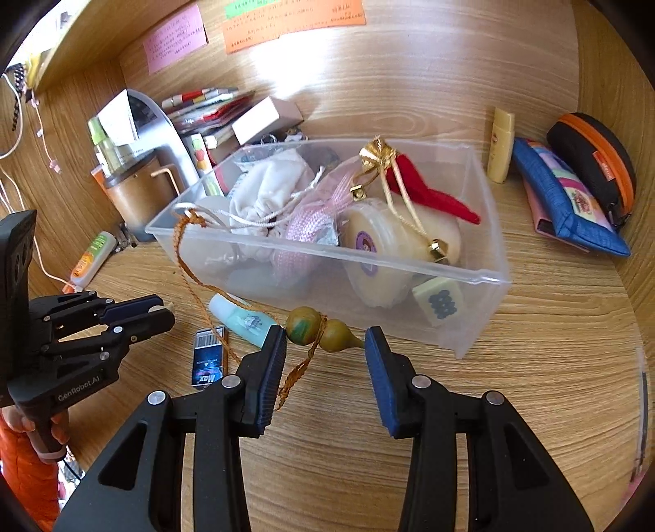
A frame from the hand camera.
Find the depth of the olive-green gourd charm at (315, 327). The scene depth at the olive-green gourd charm at (315, 327) is 12.0 cm.
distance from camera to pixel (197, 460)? Relative to the camera, pixel (197, 460) sits at a depth of 4.2 cm.
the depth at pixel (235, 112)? From the lens, pixel (235, 112) is about 28.5 cm away.
